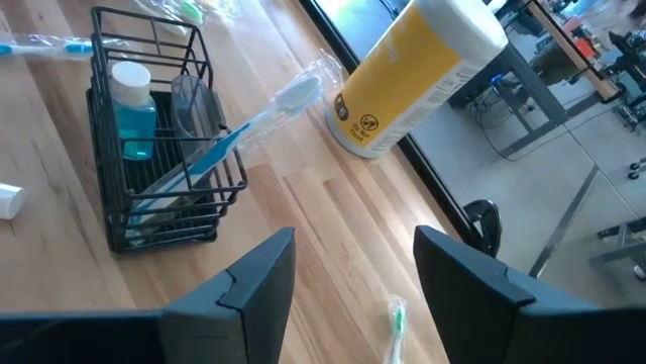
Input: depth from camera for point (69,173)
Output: 24.9 centimetres
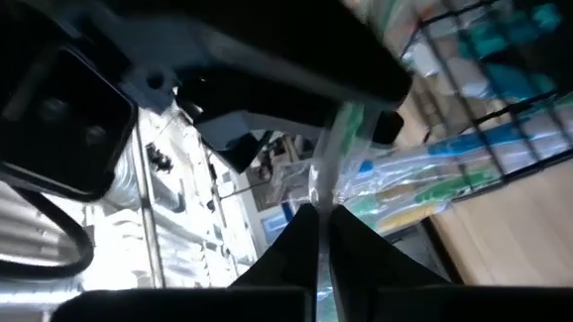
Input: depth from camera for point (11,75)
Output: 10.2 centimetres
